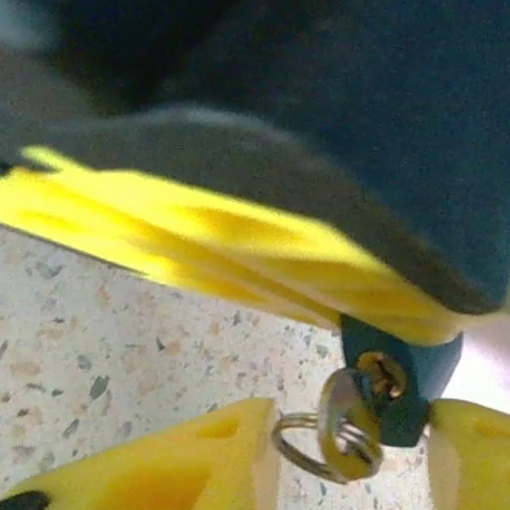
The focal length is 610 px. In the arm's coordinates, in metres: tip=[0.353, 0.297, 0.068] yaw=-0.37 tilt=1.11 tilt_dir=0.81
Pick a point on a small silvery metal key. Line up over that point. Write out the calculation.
Small silvery metal key: pixel (351, 424)
Where the gripper would land: (352, 430)
Error right in the image ≈ -0.008 m
Error up in the image ≈ -0.001 m
Image right, in the arm's axes = (cos(yaw), sin(yaw)) = (cos(-0.37), sin(-0.37)) = (0.932, -0.362)
Image up, in the arm's axes = (-sin(yaw), cos(yaw)) = (0.362, 0.932)
Move = error right · image right + error up · image up = -0.008 · (0.932, -0.362) + (-0.001) · (0.362, 0.932) = (-0.008, 0.002) m
Target = tip + move = (0.353, 0.297) + (-0.008, 0.002) = (0.345, 0.299) m
Distance to move = √((-0.008)² + 0.002²) = 0.008 m
Lined up to begin with (within 0.02 m)? 0.008 < 0.02, so yes
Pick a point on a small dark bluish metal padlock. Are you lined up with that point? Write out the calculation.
Small dark bluish metal padlock: pixel (407, 373)
Where the gripper would land: (352, 430)
Error right in the image ≈ -0.001 m
Error up in the image ≈ 0.006 m
Image right, in the arm's axes = (cos(yaw), sin(yaw)) = (cos(-0.37), sin(-0.37)) = (0.932, -0.362)
Image up, in the arm's axes = (-sin(yaw), cos(yaw)) = (0.362, 0.932)
Move = error right · image right + error up · image up = -0.001 · (0.932, -0.362) + 0.006 · (0.362, 0.932) = (0.001, 0.006) m
Target = tip + move = (0.353, 0.297) + (0.001, 0.006) = (0.354, 0.303) m
Distance to move = √(0.001² + 0.006²) = 0.006 m
Lined up (within 0.02 m)? 0.006 < 0.02, so yes
